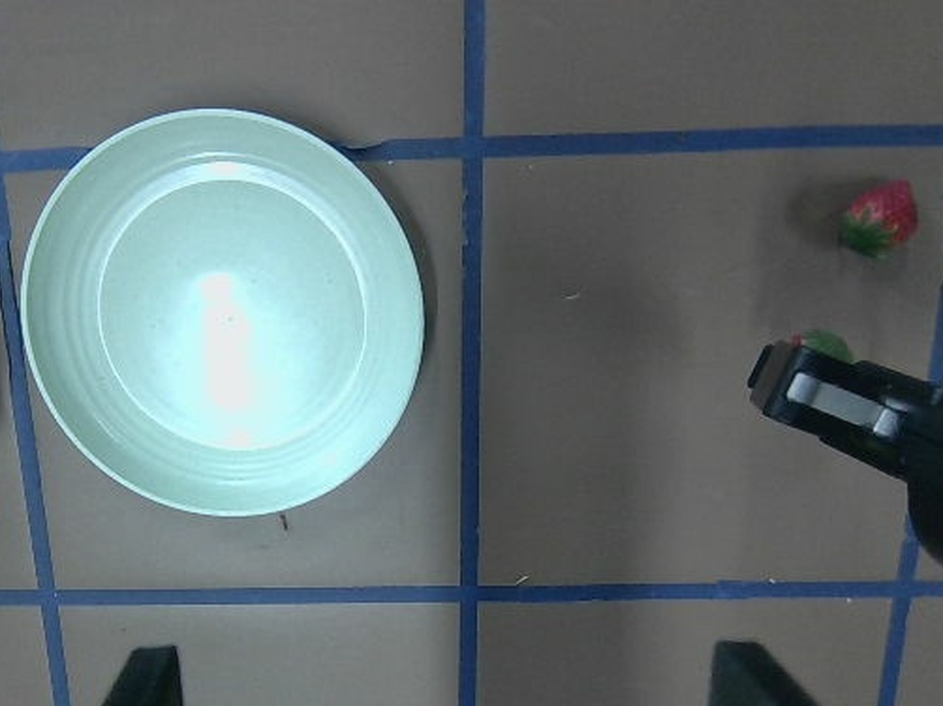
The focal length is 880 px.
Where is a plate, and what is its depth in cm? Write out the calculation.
Location: (222, 314)
Endpoints: (221, 109), (221, 513)
Apparent size = 513 - 109 = 404 px
Real size: about 19.7 cm
Depth = focal length * real size / apparent size = 880 * 19.7 / 404 = 42.9 cm
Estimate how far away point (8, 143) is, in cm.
43.1
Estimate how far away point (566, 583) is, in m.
0.49
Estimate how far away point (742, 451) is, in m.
0.46
